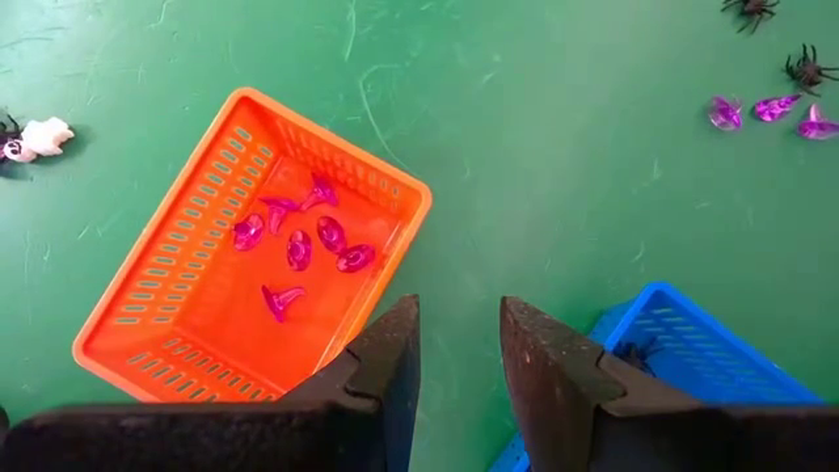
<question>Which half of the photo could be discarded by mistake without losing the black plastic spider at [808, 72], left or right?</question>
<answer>left</answer>
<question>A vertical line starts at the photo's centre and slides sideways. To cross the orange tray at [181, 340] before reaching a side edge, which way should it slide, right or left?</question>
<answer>left</answer>
